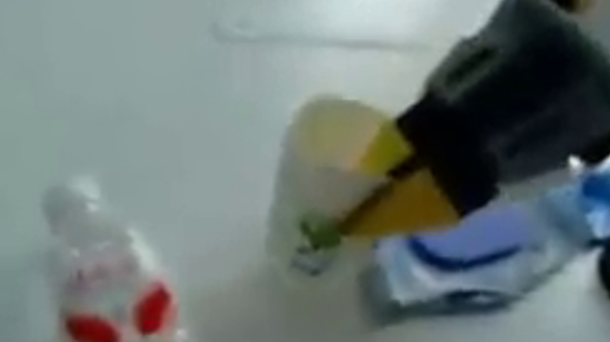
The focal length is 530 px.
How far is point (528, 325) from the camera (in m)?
0.326
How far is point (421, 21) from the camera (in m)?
0.740
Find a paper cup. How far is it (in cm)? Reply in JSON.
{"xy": [321, 185], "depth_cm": 22.5}
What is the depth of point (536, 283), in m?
0.360
